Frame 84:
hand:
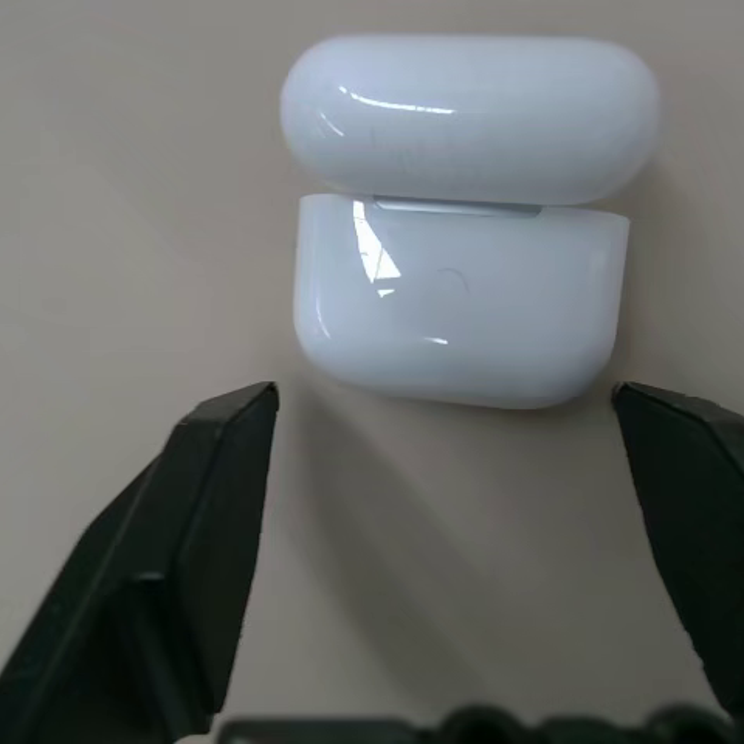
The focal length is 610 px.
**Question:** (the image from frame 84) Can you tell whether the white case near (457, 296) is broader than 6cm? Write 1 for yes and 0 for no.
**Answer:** 0

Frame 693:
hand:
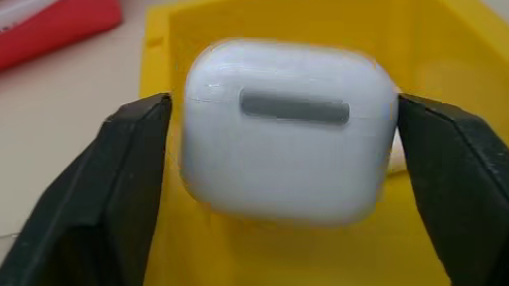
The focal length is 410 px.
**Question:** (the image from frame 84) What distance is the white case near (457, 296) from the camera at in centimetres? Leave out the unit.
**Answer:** 8.6

